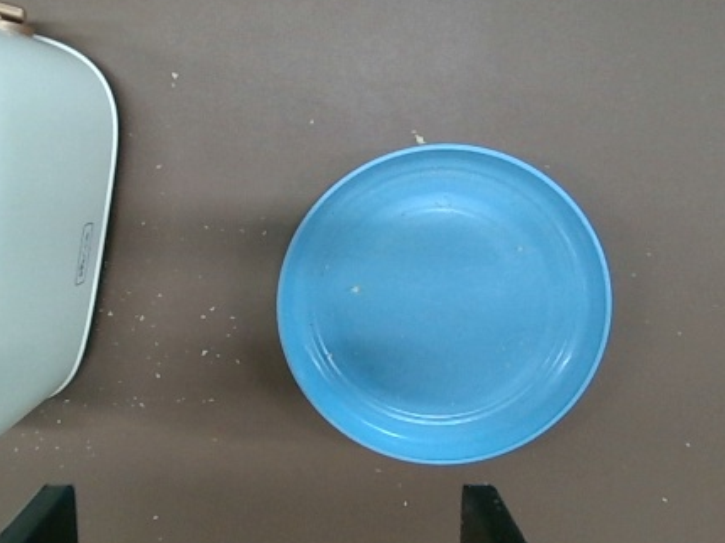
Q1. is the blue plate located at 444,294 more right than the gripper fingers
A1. yes

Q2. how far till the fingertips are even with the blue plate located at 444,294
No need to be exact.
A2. 25 cm

